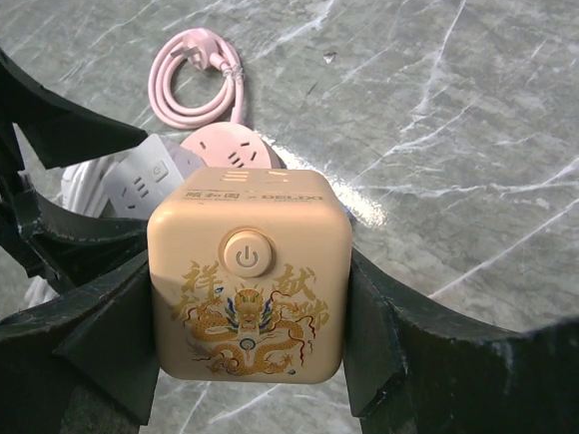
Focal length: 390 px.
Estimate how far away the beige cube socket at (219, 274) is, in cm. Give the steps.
Actual span ≈ 5.4 cm
Opposite edges: (151, 272), (348, 278)
Apparent span = √((348 − 151)² + (278 − 272)²) = 197 px
Depth = focal length × actual span / apparent span = 390 × 5.4 / 197 = 10.7 cm
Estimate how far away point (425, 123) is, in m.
0.307
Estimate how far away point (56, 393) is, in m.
0.068
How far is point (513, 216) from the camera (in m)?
0.272
